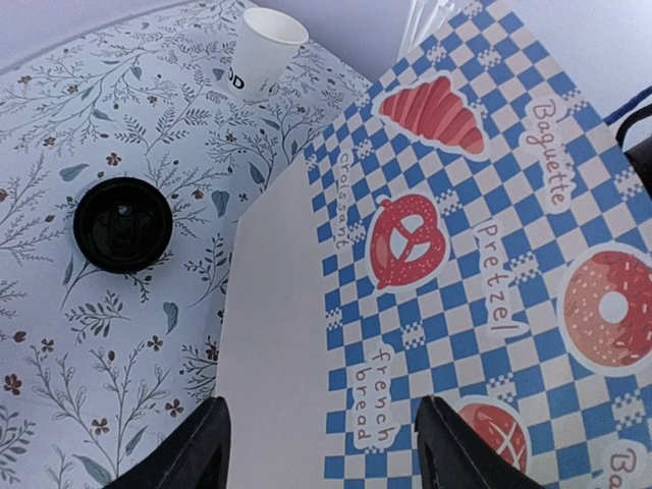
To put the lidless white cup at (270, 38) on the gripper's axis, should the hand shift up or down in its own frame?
up
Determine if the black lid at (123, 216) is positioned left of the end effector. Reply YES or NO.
YES
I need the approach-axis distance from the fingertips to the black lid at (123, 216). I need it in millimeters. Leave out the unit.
200
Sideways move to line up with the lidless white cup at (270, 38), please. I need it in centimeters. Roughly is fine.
6 left
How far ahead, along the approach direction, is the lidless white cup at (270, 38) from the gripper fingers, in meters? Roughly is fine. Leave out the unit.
0.36
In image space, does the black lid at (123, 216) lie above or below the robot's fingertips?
above
